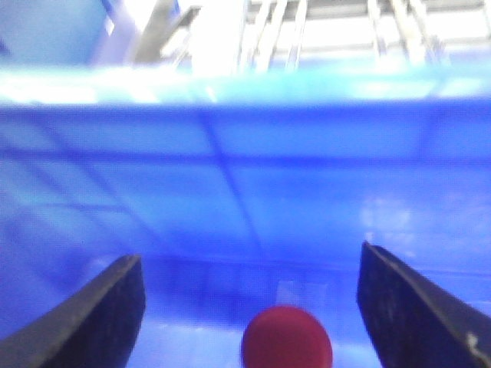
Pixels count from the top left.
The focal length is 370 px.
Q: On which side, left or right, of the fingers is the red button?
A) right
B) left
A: A) right
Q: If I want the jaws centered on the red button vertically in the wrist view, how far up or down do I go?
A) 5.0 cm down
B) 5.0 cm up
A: A) 5.0 cm down
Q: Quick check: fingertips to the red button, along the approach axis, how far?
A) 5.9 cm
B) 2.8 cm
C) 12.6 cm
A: B) 2.8 cm
